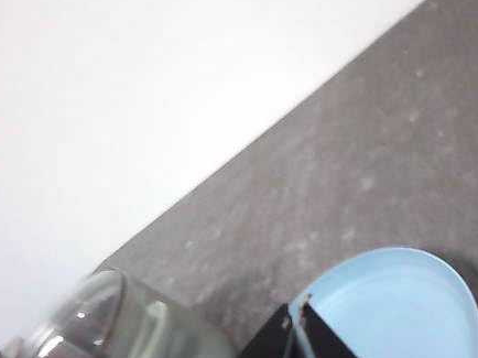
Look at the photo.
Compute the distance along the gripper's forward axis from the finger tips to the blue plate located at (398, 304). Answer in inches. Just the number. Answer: 7.6
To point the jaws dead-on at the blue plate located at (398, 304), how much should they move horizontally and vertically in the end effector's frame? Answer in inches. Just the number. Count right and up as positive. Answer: (+2.9, -4.4)
